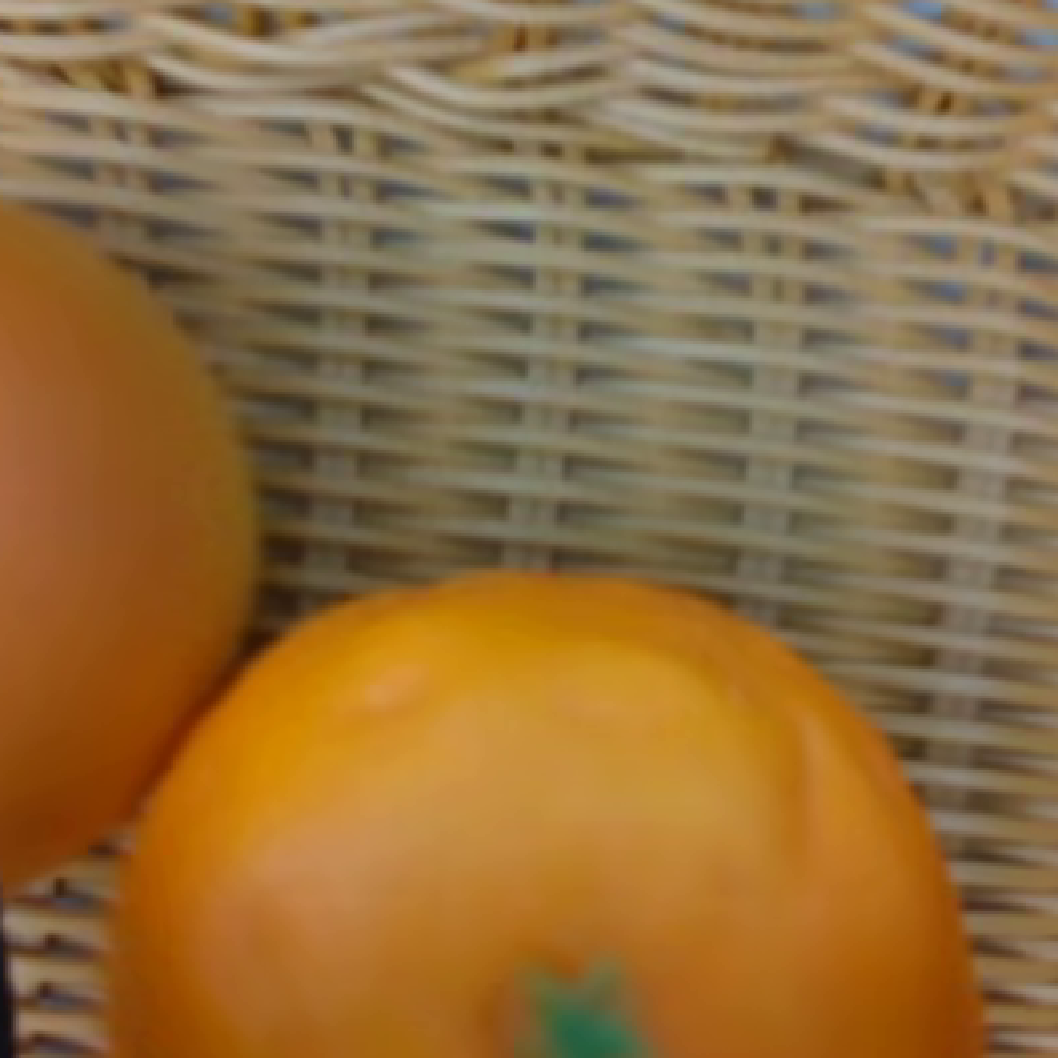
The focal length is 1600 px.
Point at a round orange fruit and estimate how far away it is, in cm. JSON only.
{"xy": [523, 862], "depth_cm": 13.0}
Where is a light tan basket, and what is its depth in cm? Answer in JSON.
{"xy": [848, 254], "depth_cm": 19.2}
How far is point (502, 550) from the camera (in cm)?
18.6
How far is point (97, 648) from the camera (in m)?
0.14
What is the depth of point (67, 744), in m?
0.14
